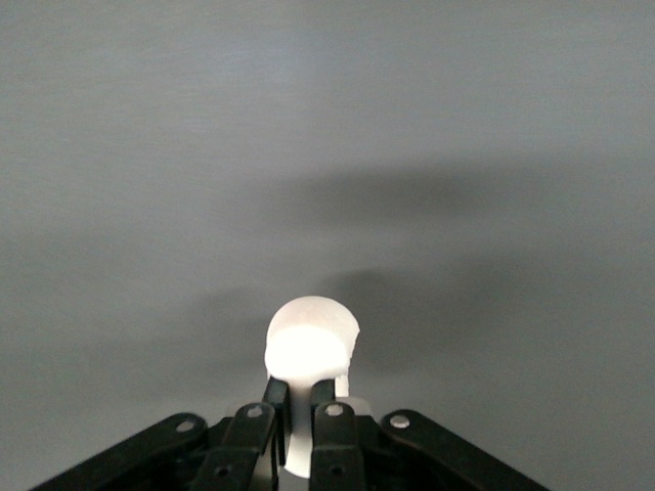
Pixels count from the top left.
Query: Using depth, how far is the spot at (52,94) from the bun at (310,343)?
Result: 17.9 cm
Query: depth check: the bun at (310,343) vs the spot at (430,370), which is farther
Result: the spot at (430,370)
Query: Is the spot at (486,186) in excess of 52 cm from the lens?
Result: no
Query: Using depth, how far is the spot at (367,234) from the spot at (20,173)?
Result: 18.6 cm
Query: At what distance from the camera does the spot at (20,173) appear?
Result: 20.5 cm
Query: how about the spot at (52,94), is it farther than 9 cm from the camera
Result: yes
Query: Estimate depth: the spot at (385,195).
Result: 21.4 cm
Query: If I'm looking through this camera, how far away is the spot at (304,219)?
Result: 21.6 cm
